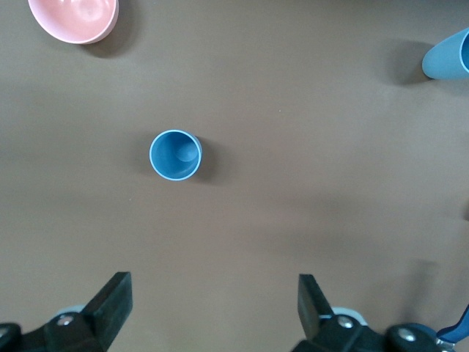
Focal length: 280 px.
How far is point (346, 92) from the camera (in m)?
0.52
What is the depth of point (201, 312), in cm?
61.6
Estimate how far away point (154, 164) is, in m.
0.45
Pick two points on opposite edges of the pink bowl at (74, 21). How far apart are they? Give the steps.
True size ≈ 12.0 cm
Edge pixels: (38, 22), (116, 22)
Size in the image = 116 − 38 = 78 px
